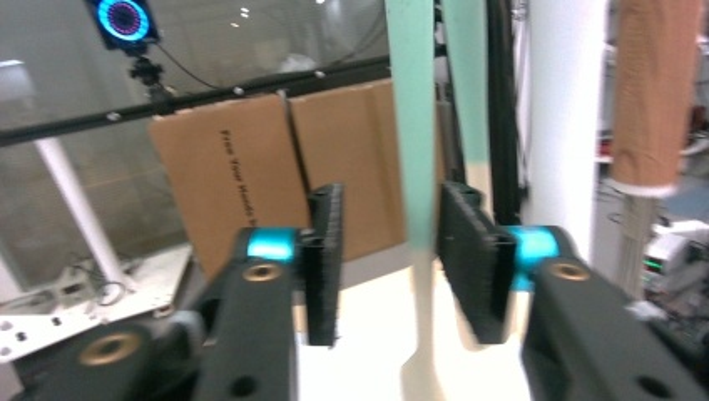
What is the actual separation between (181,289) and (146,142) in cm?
98.6

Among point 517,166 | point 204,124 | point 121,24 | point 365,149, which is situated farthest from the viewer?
point 365,149

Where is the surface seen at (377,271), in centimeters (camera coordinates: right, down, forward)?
(11.4, 37.4, 188.8)

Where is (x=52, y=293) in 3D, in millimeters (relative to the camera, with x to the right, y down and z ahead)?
(-1911, 593, 2276)

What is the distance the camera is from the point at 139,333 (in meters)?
0.06

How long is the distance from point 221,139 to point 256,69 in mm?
850

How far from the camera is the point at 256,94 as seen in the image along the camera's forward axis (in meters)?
1.09

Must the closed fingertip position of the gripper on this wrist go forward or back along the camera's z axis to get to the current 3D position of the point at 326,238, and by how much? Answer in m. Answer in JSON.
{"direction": "back", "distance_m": 0.030}

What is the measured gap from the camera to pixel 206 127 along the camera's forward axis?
67.44 inches

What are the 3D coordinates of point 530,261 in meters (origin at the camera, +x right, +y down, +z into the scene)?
(0.036, 0.013, 0.073)

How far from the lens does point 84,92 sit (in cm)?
214.2

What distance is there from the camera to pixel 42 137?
0.97m

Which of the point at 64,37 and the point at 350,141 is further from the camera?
the point at 64,37

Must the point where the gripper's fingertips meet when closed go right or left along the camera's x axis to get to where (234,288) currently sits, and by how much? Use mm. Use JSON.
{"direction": "left", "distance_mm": 30}

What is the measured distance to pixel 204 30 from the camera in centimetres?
222.8

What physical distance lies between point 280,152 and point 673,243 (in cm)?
173.5

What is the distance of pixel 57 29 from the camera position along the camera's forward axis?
2017 millimetres

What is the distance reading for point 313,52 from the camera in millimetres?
2461

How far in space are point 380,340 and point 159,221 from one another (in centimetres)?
242.4

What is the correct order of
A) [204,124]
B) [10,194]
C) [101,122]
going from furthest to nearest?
[10,194], [204,124], [101,122]

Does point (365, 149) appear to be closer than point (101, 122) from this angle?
No

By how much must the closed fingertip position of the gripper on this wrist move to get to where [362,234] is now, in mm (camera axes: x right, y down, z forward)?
(29, 188, 1895)

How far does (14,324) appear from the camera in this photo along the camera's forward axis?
0.903 ft

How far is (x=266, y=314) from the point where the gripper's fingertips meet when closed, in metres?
0.06

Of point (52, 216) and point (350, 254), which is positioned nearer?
point (350, 254)

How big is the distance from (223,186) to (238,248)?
185.0 centimetres

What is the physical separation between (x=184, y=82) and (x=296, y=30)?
31.19 inches
